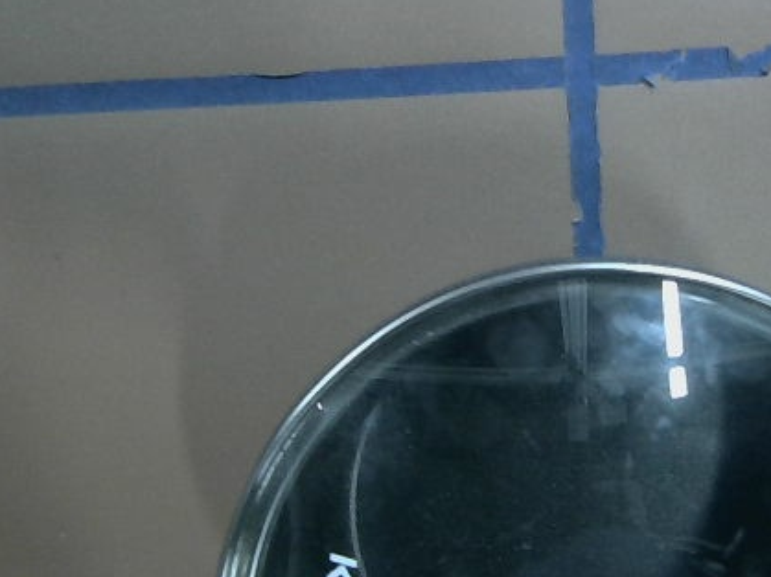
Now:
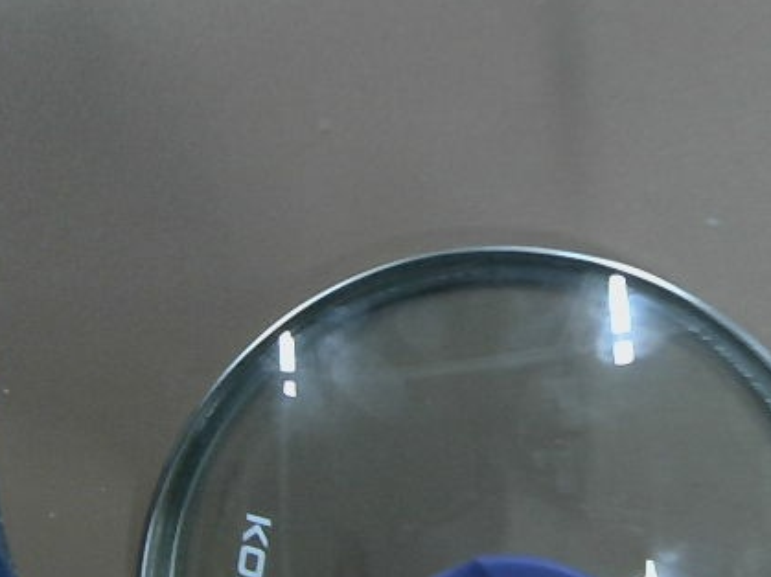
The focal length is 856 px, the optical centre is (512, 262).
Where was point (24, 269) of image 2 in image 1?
out of view
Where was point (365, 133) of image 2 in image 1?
out of view
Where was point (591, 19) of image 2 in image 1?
out of view
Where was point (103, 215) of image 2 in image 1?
out of view
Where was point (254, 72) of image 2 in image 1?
out of view
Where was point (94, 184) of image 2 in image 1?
out of view
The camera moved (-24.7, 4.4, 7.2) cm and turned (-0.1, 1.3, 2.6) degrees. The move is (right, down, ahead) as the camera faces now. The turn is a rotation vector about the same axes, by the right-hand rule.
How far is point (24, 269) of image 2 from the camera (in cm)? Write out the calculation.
In image 1: out of view, so can't triangulate
Depth by eye ≈ 20.6 cm
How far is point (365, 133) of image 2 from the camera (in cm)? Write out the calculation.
In image 1: out of view, so can't triangulate
Depth by eye ≈ 20.4 cm
